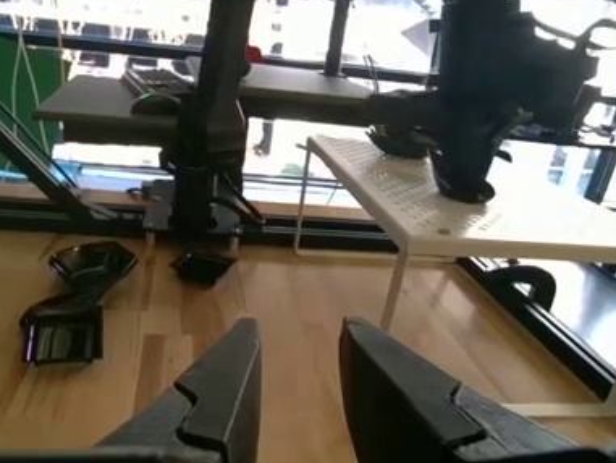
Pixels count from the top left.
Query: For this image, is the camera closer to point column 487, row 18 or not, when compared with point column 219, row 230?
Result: yes
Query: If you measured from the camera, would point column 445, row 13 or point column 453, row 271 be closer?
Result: point column 445, row 13
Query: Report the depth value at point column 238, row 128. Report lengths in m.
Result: 0.637 m
